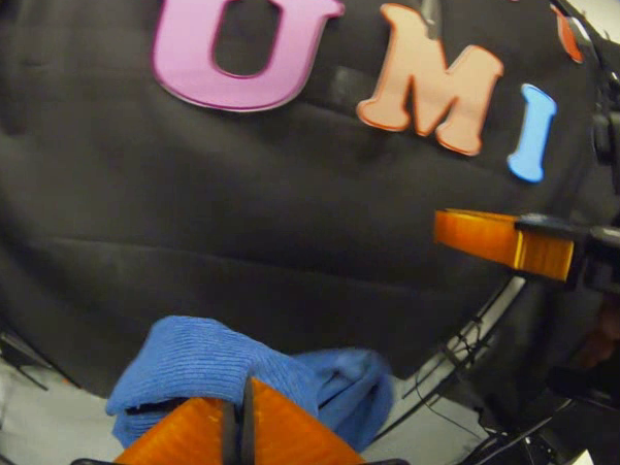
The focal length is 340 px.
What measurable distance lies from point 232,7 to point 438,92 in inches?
15.84

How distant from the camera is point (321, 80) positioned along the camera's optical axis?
483 millimetres

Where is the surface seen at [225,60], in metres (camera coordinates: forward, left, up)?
(0.429, 0.113, 0.302)

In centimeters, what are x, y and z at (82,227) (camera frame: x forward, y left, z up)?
(45.1, 37.5, 1.5)

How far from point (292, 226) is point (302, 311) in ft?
0.737

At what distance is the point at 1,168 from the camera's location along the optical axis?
362 millimetres

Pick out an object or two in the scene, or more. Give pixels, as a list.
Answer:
- bunched blue cloth (240, 365)

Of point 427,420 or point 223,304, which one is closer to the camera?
point 223,304

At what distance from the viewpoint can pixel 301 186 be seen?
55.0 centimetres

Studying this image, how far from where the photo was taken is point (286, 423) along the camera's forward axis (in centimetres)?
9.8

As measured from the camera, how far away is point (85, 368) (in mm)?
592

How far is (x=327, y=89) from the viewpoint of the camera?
49.3 centimetres

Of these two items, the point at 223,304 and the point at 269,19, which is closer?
the point at 269,19

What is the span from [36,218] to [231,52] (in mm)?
453

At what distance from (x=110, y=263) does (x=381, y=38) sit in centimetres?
65.8

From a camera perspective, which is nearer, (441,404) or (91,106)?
(91,106)

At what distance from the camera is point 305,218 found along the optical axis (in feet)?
1.896

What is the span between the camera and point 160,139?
0.446 m
